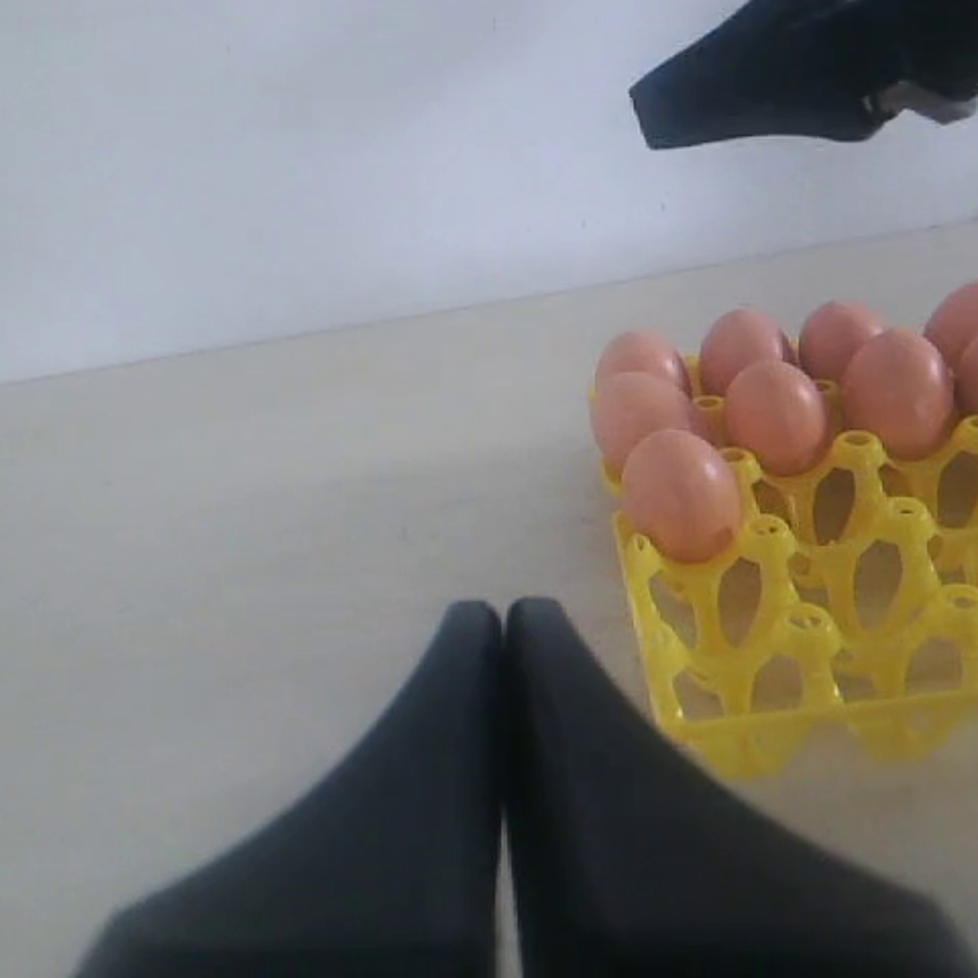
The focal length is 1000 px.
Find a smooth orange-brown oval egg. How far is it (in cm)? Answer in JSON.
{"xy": [632, 406], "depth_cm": 40.4}
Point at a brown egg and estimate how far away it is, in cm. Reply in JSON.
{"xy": [681, 498], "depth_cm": 34.8}
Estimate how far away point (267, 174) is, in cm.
62.9
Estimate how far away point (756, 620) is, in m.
0.32
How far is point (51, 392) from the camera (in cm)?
67.2
